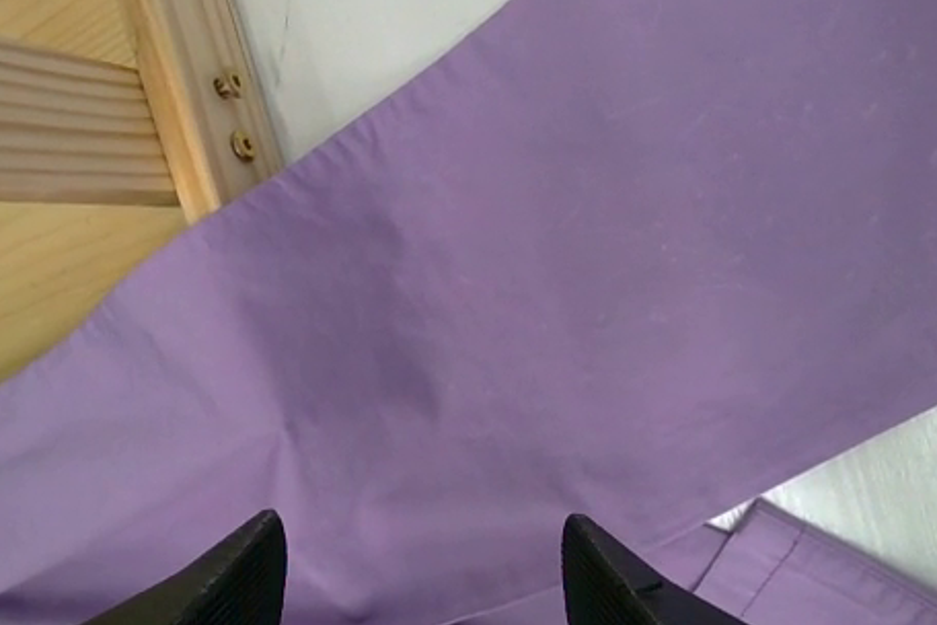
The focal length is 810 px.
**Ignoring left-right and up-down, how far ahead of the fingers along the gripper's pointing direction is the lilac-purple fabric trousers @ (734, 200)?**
14.6 cm

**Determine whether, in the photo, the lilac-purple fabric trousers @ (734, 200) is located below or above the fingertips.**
above

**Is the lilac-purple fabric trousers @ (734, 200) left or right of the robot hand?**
right

